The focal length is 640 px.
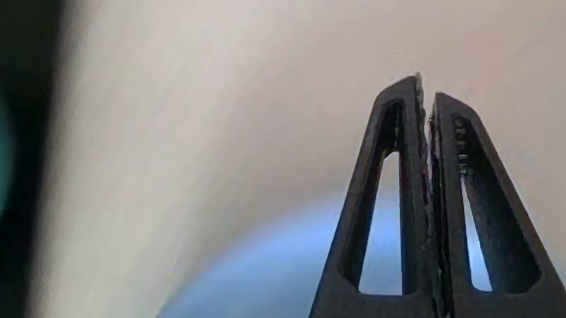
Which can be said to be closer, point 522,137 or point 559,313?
point 559,313

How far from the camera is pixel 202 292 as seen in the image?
268 mm

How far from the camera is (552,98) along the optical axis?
1.026 feet

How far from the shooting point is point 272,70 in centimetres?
31.7

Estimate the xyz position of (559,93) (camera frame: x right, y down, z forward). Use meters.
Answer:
(0.141, -0.034, 0.314)

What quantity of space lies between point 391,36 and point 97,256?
0.571ft

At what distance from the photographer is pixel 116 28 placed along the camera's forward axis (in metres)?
0.32

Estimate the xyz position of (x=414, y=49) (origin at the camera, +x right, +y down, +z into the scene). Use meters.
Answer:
(0.067, -0.056, 0.319)

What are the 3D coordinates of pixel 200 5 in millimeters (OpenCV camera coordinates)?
(-40, -77, 325)

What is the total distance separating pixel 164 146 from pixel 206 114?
2.5 centimetres

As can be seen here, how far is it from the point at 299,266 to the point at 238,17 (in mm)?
127

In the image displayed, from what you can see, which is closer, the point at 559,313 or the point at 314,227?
the point at 559,313

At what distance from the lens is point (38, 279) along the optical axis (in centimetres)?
29.7

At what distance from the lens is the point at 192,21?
1.060 ft

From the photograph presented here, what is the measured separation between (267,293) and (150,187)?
0.241 ft

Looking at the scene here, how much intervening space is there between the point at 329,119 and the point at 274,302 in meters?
0.09

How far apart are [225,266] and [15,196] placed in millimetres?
106

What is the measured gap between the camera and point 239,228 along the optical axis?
29.9cm

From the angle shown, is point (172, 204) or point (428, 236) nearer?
point (428, 236)

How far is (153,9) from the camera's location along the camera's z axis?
32.4 centimetres

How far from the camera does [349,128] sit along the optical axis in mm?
310
